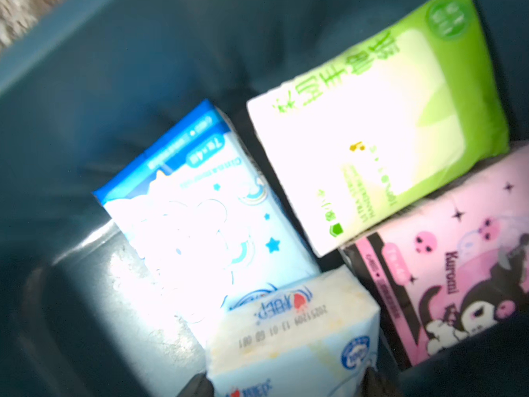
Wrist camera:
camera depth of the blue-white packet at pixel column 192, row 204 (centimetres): 9.1
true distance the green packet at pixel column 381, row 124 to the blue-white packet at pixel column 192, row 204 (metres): 0.066
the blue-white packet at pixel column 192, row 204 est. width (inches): 2.0
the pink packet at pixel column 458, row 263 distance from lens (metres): 0.086
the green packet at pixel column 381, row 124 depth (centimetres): 8.0
